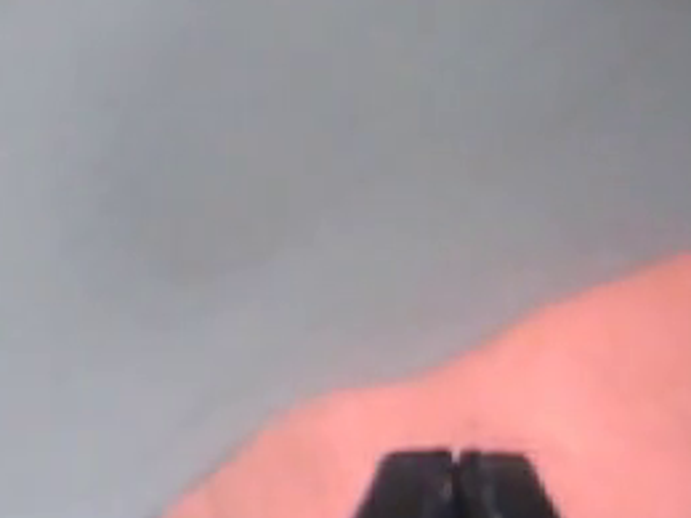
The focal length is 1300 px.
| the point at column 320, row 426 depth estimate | 15.6 centimetres. |
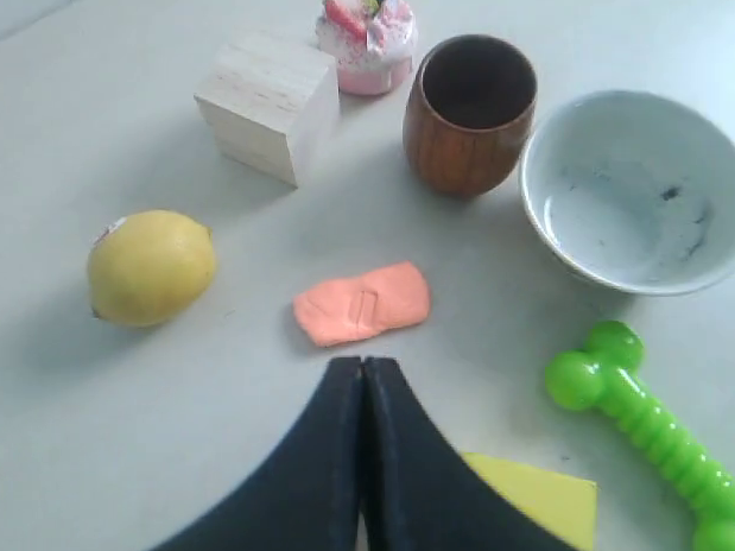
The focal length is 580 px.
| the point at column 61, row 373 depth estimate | 33.6 centimetres. |
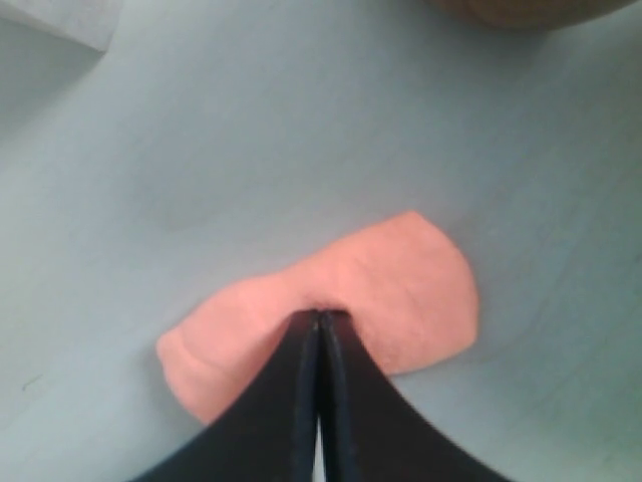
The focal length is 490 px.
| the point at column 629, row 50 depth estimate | 11.3 centimetres. |
